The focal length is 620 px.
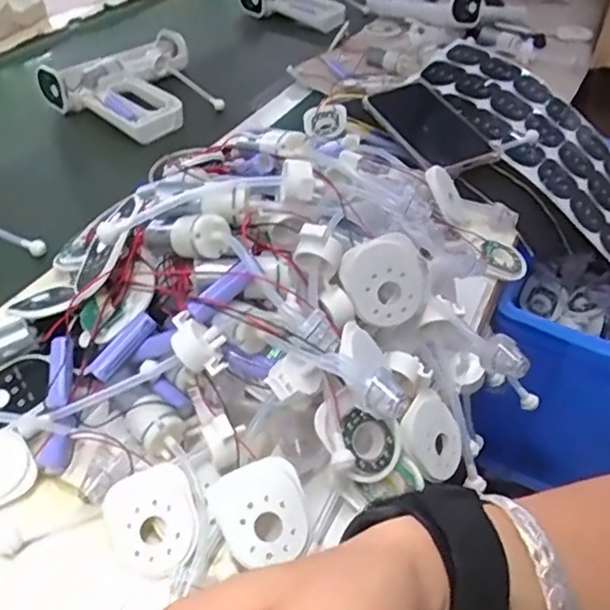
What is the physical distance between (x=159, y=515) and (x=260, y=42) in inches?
38.39

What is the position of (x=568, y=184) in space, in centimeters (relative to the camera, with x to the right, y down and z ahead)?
(27.9, -12.7, 65.4)

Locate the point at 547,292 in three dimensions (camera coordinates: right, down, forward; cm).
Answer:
(27.6, -1.4, 70.3)

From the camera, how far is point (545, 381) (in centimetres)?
59.7

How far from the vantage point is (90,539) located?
34.2 cm

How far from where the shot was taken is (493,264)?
1.862 ft

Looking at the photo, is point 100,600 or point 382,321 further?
point 382,321

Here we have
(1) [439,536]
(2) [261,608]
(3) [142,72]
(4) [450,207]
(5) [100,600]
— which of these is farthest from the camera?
(3) [142,72]

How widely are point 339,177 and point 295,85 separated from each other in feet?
1.61

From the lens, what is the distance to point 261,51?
3.687 feet

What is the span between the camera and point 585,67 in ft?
3.15

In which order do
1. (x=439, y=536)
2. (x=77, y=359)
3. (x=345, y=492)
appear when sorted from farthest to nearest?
(x=77, y=359)
(x=345, y=492)
(x=439, y=536)

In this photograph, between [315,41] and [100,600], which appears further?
[315,41]

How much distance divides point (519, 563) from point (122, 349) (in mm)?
268

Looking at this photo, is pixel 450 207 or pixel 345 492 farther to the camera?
pixel 450 207

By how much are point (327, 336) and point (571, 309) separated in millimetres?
454

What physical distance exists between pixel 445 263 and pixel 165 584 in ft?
0.94

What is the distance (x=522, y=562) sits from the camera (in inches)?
8.19

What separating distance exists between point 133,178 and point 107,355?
0.38 metres

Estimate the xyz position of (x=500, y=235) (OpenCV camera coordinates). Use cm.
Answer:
(18.8, -6.7, 59.7)

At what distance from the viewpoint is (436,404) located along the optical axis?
1.334ft

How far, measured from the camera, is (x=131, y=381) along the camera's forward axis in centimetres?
38.8

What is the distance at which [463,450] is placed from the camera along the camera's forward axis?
426 mm
